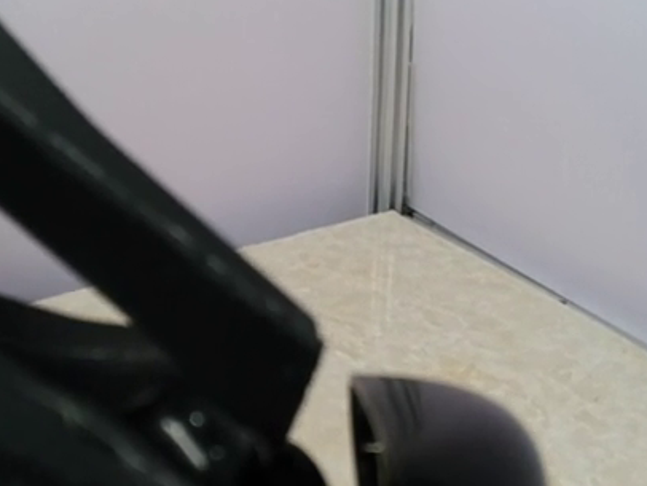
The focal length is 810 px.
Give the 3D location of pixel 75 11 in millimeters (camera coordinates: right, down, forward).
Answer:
(-226, -215, 717)

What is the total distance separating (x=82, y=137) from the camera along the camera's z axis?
0.082 meters

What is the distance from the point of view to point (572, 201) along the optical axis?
0.771 metres

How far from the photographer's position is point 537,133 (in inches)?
31.14

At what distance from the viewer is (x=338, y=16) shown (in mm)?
885

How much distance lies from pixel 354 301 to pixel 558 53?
0.301 meters

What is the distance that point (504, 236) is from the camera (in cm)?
86.5

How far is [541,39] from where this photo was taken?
758 mm

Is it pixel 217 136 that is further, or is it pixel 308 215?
pixel 308 215

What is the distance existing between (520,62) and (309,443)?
1.451 ft

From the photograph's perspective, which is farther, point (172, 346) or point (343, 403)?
point (343, 403)

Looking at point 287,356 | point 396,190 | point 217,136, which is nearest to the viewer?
point 287,356

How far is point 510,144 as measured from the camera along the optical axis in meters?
0.825

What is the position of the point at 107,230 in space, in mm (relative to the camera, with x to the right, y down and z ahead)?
(-22, -1, 81)

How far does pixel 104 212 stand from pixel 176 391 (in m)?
0.022

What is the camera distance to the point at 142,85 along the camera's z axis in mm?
783

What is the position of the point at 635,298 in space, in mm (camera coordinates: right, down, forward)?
(287, 49, 729)

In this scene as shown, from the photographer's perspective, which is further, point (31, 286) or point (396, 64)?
point (396, 64)

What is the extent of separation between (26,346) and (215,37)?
0.749 meters

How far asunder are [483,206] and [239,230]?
0.271 meters

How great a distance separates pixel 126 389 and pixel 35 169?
28 mm

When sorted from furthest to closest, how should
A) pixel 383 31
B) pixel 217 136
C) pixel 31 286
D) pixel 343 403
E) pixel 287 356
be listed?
pixel 383 31
pixel 217 136
pixel 31 286
pixel 343 403
pixel 287 356

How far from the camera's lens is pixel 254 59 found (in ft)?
2.770
